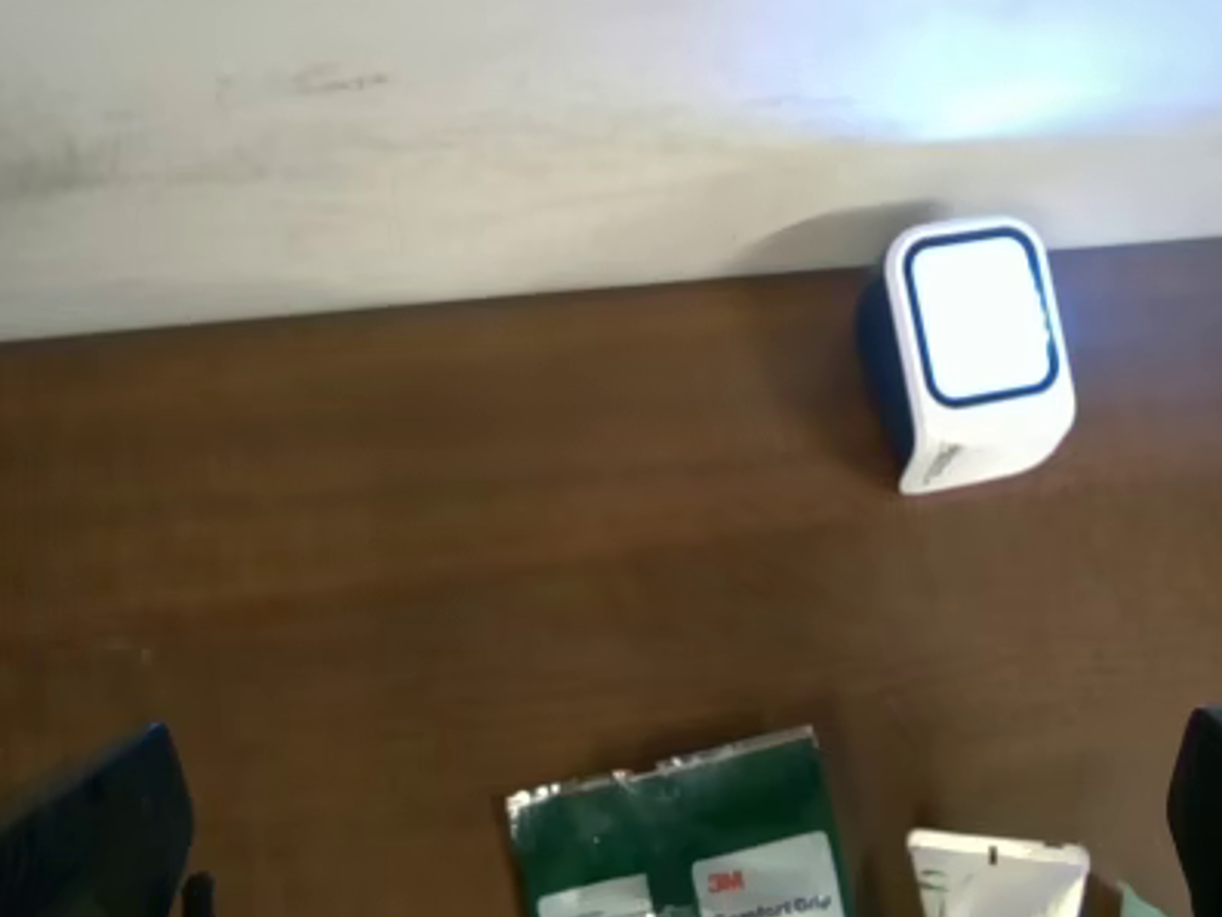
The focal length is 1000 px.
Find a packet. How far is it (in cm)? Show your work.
Pixel: (1001, 887)
Opposite edges: (924, 900), (1081, 900)
Size in the image = 1081 - 924 = 157 px
Real size: about 6.5 cm
Distance from the camera = focal length * real size / size in the image = 1000 * 6.5 / 157 = 41.4 cm
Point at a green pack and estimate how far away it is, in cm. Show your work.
Pixel: (678, 856)
Opposite edges: (528, 908), (839, 846)
Size in the image = sqrt((839 - 528)^2 + (908 - 846)^2) = 317 px
Real size: about 13.9 cm
Distance from the camera = focal length * real size / size in the image = 1000 * 13.9 / 317 = 43.8 cm
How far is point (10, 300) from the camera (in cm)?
48.4
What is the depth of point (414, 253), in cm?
50.9
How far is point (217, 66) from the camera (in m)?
0.37
